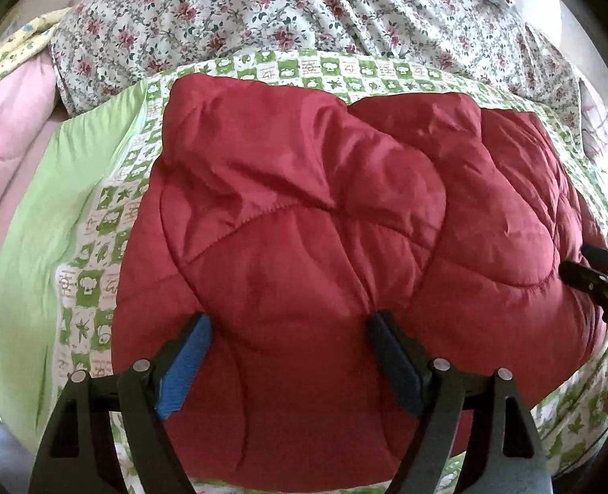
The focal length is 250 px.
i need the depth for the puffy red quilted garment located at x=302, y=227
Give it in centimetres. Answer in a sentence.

I'd say 11.8 cm.

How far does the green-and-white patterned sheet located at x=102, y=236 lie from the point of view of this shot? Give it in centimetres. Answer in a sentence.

The green-and-white patterned sheet located at x=102, y=236 sits about 22.5 cm away.

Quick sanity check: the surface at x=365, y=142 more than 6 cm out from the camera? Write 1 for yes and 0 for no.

1

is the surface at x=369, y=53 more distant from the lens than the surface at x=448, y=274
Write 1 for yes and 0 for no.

1

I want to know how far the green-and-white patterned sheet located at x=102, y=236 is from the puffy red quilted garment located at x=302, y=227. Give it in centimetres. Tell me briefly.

roughly 26.7 cm

